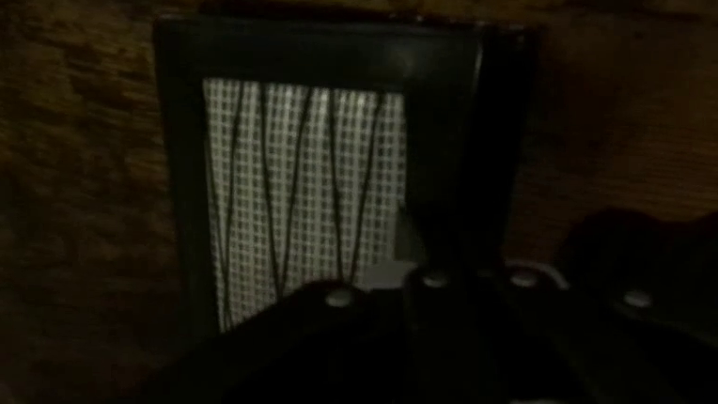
The photo places the wallet near 307,183 at a depth of seventeen centimetres.
Point 571,220 lies at roughly twenty centimetres from the camera.
Along the camera's viewing axis, point 347,89 is sixteen centimetres out.
Looking through the camera, point 677,129 is about eighteen centimetres away.
Point 235,148 has a depth from the camera of eighteen centimetres.
Point 1,48 lies at roughly twenty-one centimetres from the camera.
From the camera, point 43,15 is more distant than point 231,122 by three centimetres.
